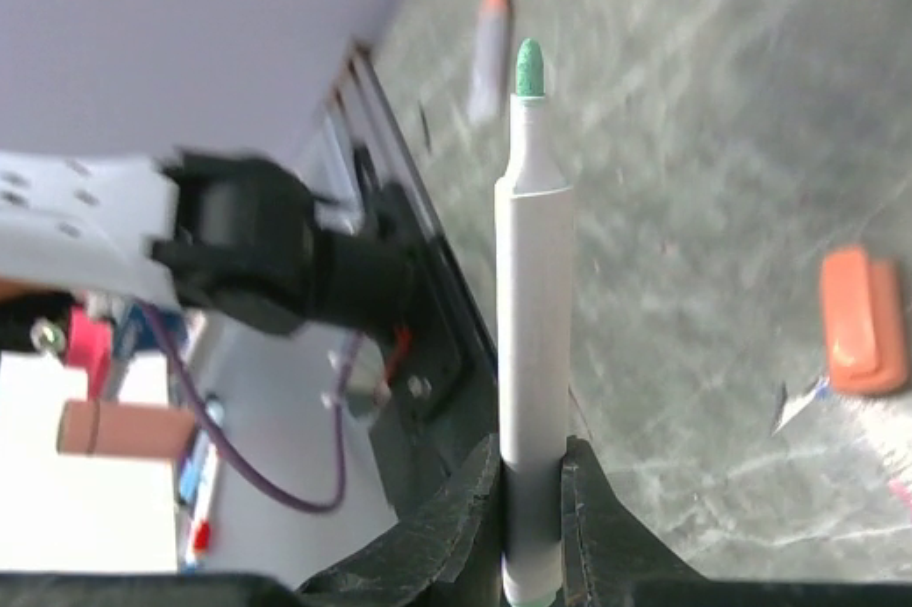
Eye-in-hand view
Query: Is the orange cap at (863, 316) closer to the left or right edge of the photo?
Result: Right.
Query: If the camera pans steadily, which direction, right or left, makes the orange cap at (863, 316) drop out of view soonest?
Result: Left.
